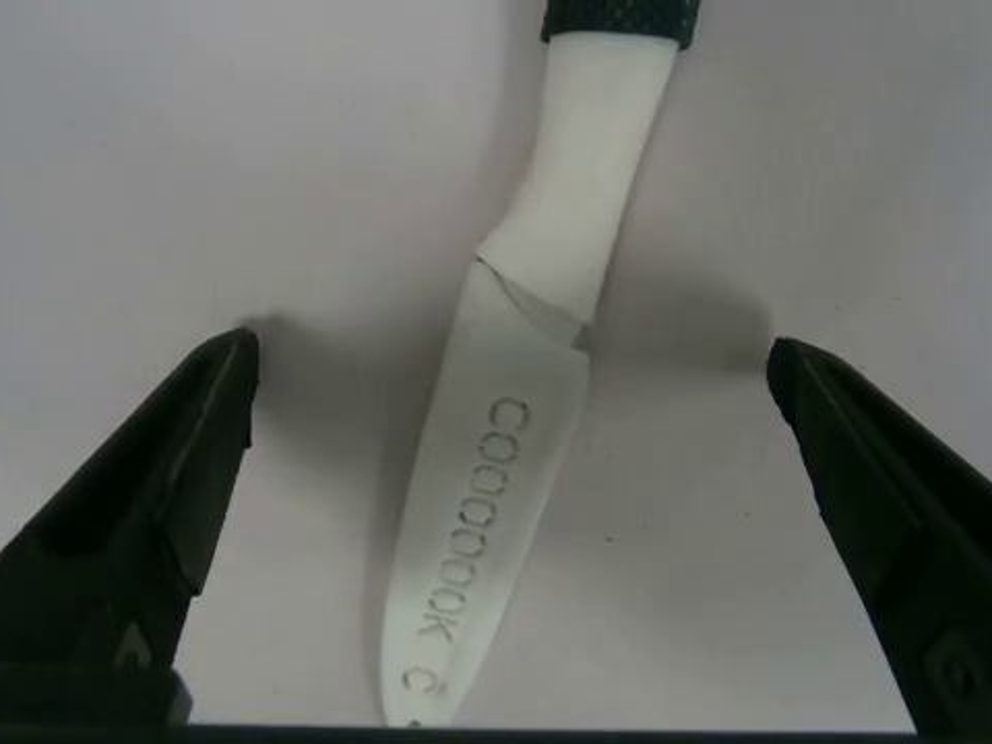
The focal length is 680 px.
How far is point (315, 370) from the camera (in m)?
0.13
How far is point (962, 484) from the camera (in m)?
0.09
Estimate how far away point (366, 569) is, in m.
0.15
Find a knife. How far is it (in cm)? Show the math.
Position in the image: (509, 389)
Endpoints: (448, 334), (585, 375)
Apparent span = √((585 - 448)² + (375 - 334)²) = 143 px
Real span ≈ 2.8 cm
Depth = focal length · real span / apparent span = 680 · 2.8 / 143 = 13.3 cm
